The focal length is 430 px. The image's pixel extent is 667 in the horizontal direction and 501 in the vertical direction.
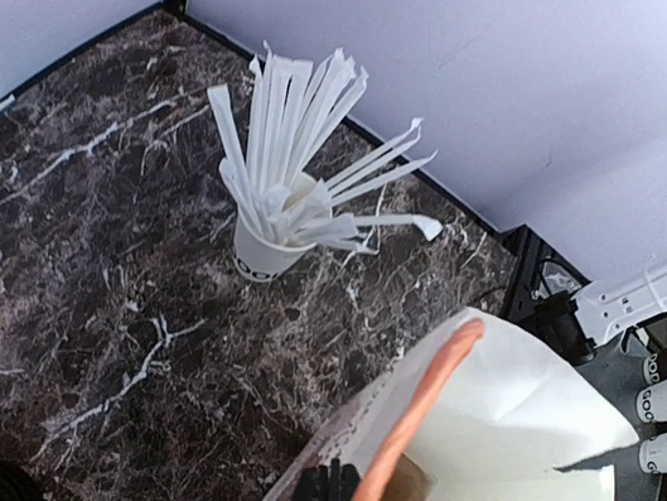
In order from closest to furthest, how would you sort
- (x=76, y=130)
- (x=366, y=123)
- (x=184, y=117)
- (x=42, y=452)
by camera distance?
(x=42, y=452), (x=76, y=130), (x=184, y=117), (x=366, y=123)

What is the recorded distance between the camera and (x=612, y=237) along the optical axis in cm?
60.8

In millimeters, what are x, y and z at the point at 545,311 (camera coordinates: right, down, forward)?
(248, 70, 463)

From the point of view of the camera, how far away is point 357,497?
0.07 meters

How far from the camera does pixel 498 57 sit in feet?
1.68

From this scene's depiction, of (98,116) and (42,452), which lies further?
(98,116)

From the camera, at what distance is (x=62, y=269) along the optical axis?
0.39 metres

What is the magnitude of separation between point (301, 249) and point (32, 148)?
360mm

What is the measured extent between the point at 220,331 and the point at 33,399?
204mm

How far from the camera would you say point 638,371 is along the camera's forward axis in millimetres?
649

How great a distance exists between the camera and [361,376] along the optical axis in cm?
46.1

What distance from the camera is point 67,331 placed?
363mm

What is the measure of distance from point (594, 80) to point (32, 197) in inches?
27.51

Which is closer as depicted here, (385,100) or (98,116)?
(98,116)

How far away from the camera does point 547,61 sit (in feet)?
1.58

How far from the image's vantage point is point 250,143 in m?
0.34

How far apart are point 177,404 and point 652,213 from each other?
692mm

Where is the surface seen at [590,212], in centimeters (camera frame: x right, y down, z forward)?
(40.6, -6.0, 60.0)

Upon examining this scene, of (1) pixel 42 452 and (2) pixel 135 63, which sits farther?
(2) pixel 135 63

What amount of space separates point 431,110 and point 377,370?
1.282 feet

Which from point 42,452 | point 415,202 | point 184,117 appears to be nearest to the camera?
point 42,452

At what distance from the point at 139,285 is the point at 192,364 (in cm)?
9.7

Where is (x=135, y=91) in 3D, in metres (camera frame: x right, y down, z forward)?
(-0.264, -0.214, 0.512)
